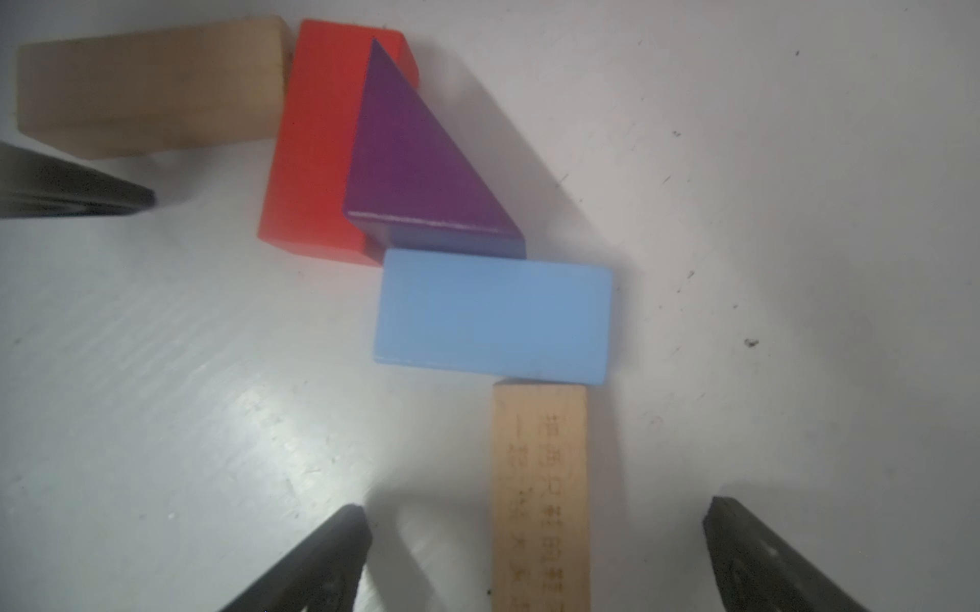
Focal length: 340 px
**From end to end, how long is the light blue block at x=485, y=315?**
Best guess, 5.8 cm.

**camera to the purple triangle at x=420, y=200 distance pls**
Roughly 7.9 cm.

